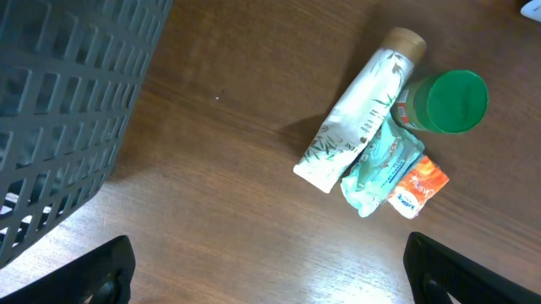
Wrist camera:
**Viewing this photo on a small screen that starts at the top and scrolls down, which of the lid at [457, 102] or the blue-green packet at [393, 151] comes into view first? Return JSON.**
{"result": "the lid"}

**As the wrist camera sees it, which direction, left or right, brings the gripper toward contact with the blue-green packet at [393, 151]? Return JSON.**
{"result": "right"}

**Which way must the camera pan, left or right, for the blue-green packet at [393, 151] to leave the frame without ever passing the middle? Return JSON.**
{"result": "left"}

**In OpenGL-style texture coordinates with v = 0 at the bottom of the image, which has the smaller v, the lid at [457, 102] or the blue-green packet at [393, 151]? Return JSON.**
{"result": "the blue-green packet"}

